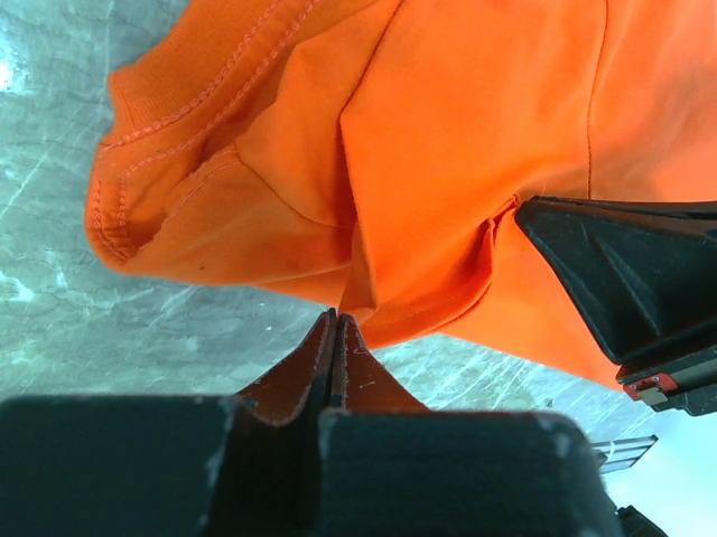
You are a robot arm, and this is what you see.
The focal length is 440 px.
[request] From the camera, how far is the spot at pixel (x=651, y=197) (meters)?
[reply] 0.256
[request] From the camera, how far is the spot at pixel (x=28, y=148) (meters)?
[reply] 0.125
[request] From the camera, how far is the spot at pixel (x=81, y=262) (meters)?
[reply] 0.150
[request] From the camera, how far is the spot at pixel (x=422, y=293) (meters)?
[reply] 0.203
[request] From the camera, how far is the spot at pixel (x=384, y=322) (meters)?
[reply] 0.191
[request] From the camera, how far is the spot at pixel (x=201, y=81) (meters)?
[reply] 0.126
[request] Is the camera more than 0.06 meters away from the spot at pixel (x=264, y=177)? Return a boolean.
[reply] True
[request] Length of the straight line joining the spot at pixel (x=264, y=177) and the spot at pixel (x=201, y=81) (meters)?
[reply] 0.033
